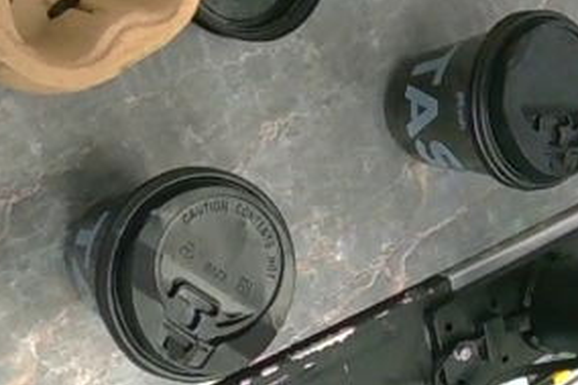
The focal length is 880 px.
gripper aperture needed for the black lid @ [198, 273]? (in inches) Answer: 3.3 in
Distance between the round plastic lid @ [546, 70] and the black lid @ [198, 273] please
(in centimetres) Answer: 21.2 cm
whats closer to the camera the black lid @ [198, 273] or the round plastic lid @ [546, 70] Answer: the black lid
